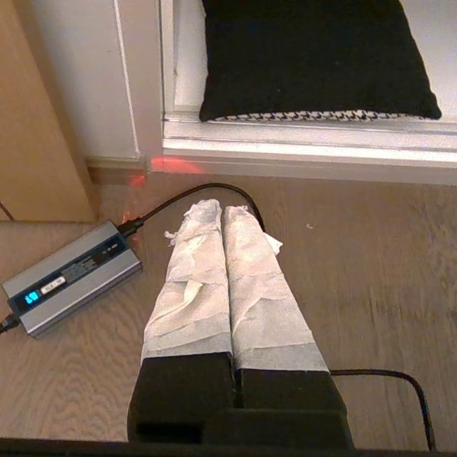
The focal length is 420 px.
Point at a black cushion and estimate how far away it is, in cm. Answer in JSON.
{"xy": [317, 56], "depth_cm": 78.6}
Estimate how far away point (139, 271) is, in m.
0.757
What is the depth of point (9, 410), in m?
0.665
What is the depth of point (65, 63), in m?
0.596
